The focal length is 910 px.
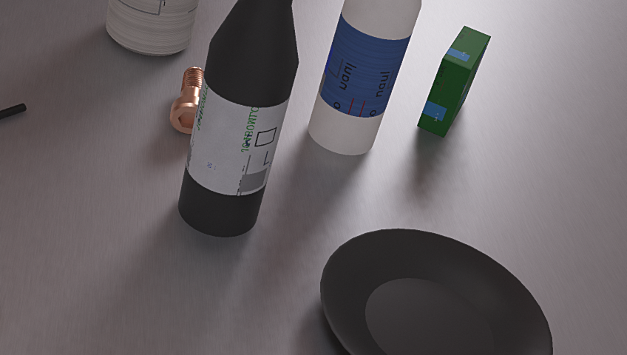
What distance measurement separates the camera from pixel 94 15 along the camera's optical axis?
2.810ft

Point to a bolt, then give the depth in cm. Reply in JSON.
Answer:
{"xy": [187, 100], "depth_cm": 72.7}

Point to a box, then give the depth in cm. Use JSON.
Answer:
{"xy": [453, 80], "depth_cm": 80.2}

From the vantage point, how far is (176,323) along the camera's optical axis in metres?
0.581

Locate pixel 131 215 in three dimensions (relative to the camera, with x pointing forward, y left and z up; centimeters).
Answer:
(65.1, 13.0, -2.7)

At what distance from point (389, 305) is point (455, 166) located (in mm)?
208

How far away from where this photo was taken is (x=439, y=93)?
0.814 meters

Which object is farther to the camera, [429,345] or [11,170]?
[11,170]

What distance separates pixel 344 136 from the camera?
764mm

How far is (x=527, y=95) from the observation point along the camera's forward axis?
940 millimetres

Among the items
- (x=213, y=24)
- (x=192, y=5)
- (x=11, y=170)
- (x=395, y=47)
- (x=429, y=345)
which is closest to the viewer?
(x=429, y=345)

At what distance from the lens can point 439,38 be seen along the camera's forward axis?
0.994 metres

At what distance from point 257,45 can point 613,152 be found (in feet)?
1.524

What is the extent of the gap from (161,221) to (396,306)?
7.04 inches

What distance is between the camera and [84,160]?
0.686 m

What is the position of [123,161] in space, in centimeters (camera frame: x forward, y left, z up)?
(69.6, 14.6, 1.2)

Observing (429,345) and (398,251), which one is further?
(398,251)

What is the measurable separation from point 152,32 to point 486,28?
421 millimetres

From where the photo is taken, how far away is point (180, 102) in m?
0.728
